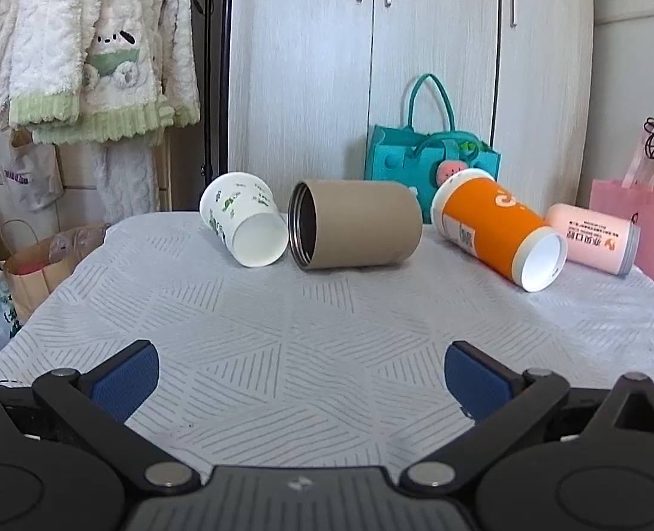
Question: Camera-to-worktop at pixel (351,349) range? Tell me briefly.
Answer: Somewhere near 279 millimeters.

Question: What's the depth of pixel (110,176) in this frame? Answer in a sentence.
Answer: I'd say 971 millimeters.

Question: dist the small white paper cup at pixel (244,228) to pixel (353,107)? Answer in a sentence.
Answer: That's roughly 766 millimeters.

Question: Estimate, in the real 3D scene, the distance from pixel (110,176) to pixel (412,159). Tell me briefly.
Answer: Straight line: 700 millimeters.

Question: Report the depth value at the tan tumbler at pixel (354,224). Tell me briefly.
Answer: 358 millimeters.

